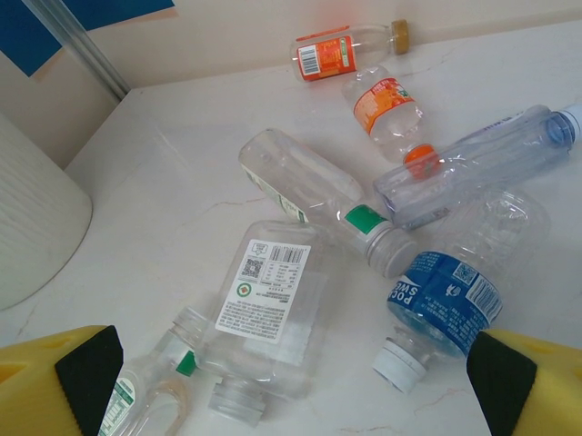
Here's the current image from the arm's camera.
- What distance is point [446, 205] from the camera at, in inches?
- 12.2 inches
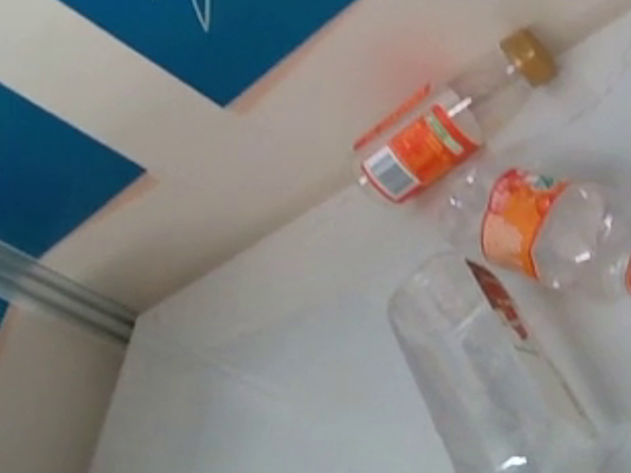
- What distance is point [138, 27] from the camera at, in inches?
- 23.8 inches
